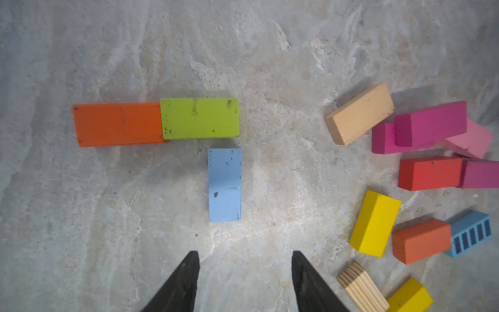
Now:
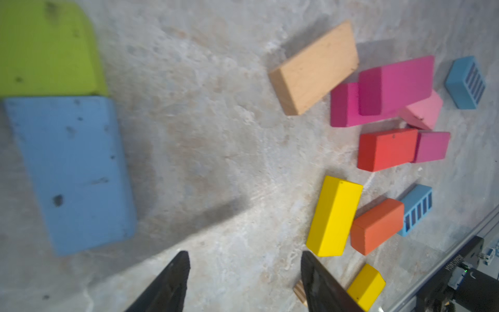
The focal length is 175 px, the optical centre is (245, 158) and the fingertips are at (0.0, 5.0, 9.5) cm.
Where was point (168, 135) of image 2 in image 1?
[262, 154]
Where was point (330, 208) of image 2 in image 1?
[370, 215]
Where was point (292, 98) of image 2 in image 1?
[340, 134]
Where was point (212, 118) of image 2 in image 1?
[287, 146]
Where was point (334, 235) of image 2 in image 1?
[373, 239]
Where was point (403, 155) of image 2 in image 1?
[446, 180]
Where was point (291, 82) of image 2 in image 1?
[339, 125]
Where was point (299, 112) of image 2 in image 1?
[345, 143]
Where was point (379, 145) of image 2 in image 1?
[416, 169]
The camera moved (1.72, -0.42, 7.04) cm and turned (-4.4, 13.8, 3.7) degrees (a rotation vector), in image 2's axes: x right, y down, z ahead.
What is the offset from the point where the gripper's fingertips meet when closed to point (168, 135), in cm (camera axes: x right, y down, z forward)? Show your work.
Same point in image 1: (262, 154)
Lens distortion: small
Without the rotation = (262, 154) rotated by (4.4, -13.8, -3.7) degrees = (219, 141)
Shift in x = 219 - 168 = 51 px
Pixels from centre = 219 - 245 = -26 px
Depth = (focal length × move right - pixels from centre × move ahead) / shift = (175 × 1.72 - (-26) × 7.04) / 51 = (301 - (-183.04)) / 51 = 484.04 / 51 = 9.5 cm
Right of the camera = (x - centre x) × depth / focal length = (168 - 245) × 9.5 / 175 = -4.2 cm
Down from the camera = (y - centre y) × depth / focal length = (135 - 158) × 9.5 / 175 = -1.2 cm
Offset = (right, down, depth) - fingertips = (-4.2, -1.2, 9.5) - (0.0, 5.0, 9.5) = (-4.2, -6.2, 0.0) cm
Between the fingers? no
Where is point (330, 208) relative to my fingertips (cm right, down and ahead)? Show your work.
Same point in image 1: (370, 215)
Lens distortion: small, but non-square pixels can throw off triangulation
Depth ≈ 13.7 cm
Right of the camera ≈ 6.6 cm
Down from the camera ≈ 3.6 cm
Offset = (right, down, depth) - fingertips = (6.6, 3.6, 13.7) - (0.0, 5.0, 9.5) = (6.6, -1.4, 4.2) cm
Between the fingers? no
